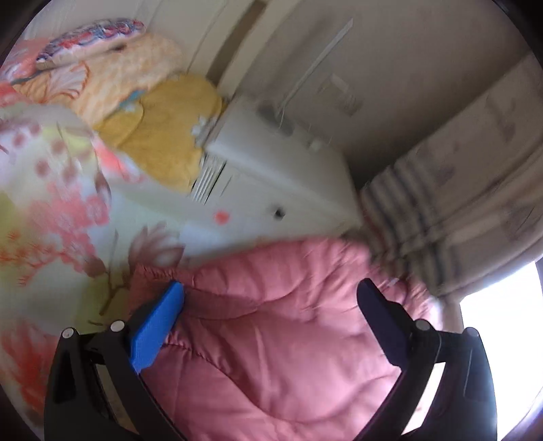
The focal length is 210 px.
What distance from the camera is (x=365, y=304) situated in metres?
0.097

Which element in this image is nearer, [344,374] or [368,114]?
[344,374]

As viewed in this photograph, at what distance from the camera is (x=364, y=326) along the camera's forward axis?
0.587 feet

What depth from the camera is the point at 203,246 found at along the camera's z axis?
6.46 inches

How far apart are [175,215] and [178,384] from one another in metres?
0.129

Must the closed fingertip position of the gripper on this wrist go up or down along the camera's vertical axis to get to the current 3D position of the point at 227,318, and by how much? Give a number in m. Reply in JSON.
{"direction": "down", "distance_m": 0.023}

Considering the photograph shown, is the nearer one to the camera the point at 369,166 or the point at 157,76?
the point at 157,76

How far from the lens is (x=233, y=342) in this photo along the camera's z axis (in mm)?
110

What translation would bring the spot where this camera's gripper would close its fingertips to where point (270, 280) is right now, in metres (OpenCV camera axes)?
(0.000, 0.005, 0.015)

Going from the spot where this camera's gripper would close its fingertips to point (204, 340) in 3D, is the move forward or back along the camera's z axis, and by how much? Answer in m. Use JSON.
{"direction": "back", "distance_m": 0.028}

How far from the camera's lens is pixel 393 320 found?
0.229ft

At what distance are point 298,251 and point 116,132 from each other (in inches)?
18.88

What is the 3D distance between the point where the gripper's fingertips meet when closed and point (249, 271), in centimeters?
1.8

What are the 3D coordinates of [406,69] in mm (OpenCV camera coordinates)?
(533, -604, 520)

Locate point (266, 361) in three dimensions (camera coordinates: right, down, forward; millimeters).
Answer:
(-3, 87, 112)

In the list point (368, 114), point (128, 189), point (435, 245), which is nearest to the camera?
point (128, 189)

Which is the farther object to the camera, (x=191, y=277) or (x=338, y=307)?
(x=338, y=307)

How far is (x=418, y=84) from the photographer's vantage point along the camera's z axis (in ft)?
1.813

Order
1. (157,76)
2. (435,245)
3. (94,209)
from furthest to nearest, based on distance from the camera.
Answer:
(435,245) > (157,76) > (94,209)

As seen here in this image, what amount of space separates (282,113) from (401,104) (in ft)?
1.697

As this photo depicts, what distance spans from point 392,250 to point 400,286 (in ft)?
1.476

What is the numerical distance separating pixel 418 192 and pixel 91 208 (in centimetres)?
82.9

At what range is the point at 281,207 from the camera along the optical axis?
24.56 inches

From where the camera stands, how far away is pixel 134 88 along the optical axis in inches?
14.32

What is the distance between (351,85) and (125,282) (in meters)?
0.879

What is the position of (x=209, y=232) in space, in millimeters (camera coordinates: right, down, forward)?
(-52, 7, 174)

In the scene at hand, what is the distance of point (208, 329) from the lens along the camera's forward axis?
10.9 centimetres
